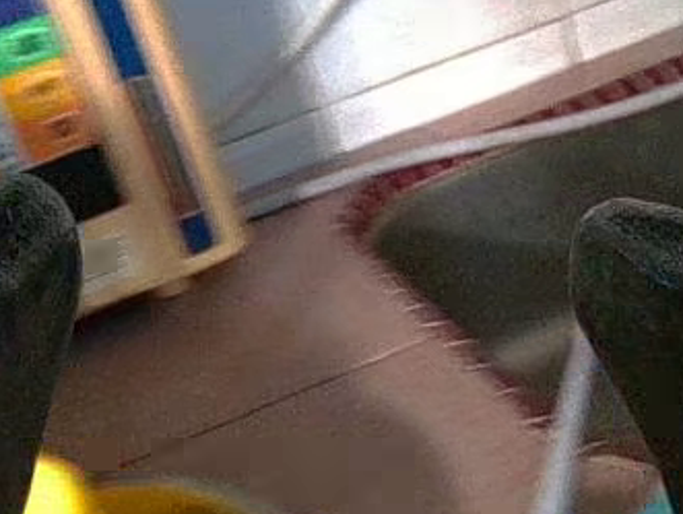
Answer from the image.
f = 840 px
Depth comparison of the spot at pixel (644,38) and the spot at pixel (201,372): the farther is the spot at pixel (644,38).
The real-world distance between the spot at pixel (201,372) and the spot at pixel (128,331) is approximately 7cm.
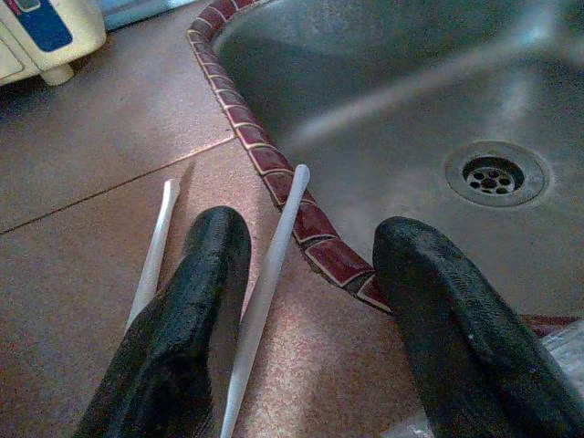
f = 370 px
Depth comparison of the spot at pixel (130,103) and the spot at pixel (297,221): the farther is the spot at pixel (130,103).
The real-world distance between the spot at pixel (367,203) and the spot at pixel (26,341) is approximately 26cm.
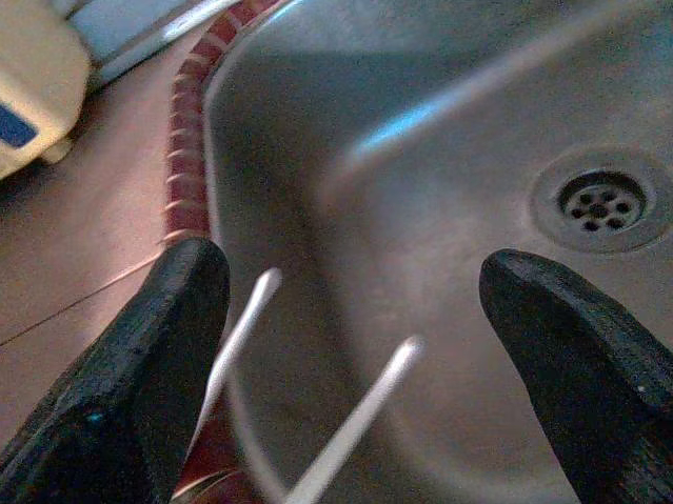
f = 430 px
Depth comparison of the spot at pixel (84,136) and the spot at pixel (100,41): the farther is the spot at pixel (100,41).
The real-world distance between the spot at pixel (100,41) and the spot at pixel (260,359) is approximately 31cm.
